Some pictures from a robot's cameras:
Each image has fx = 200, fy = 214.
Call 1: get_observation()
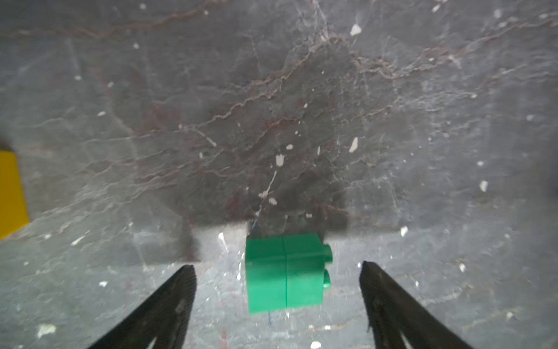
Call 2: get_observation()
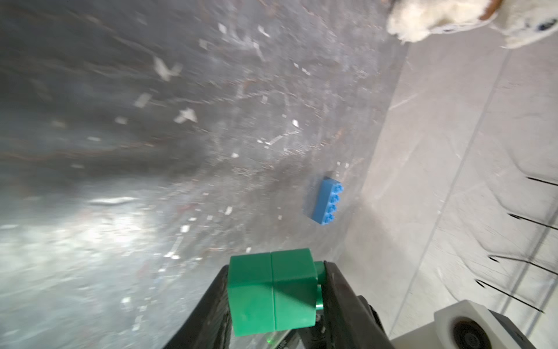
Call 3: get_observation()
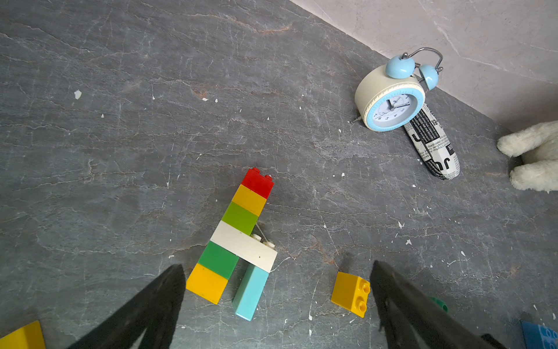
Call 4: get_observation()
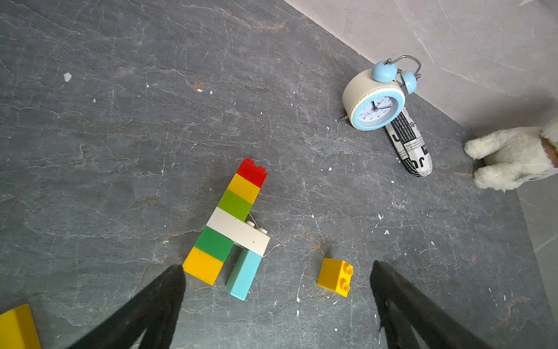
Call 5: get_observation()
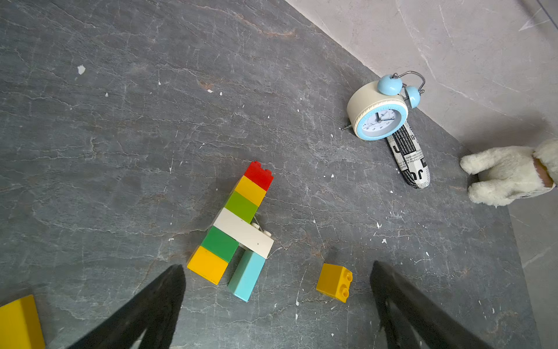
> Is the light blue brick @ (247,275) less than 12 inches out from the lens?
yes
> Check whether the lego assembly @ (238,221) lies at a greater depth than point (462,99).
no
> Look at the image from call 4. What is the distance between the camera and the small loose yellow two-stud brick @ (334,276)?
approximately 8.8 inches
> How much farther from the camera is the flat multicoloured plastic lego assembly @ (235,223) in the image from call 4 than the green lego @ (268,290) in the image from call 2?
4.8 inches
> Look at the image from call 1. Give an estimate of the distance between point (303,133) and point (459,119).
approximately 3.1 inches
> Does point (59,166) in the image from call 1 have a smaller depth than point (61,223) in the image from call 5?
yes
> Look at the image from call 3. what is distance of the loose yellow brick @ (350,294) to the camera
approximately 8.0 inches
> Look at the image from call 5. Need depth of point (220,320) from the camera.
approximately 7.7 inches
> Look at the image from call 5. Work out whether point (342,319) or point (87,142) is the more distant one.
point (342,319)
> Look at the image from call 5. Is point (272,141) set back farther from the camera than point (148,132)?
yes
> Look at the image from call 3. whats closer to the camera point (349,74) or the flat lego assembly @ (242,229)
the flat lego assembly @ (242,229)
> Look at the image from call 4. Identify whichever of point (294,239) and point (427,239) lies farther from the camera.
point (427,239)
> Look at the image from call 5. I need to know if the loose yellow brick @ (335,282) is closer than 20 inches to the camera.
yes
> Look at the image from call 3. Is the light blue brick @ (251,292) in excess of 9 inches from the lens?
no
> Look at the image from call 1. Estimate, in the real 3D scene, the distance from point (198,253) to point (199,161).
approximately 1.9 inches
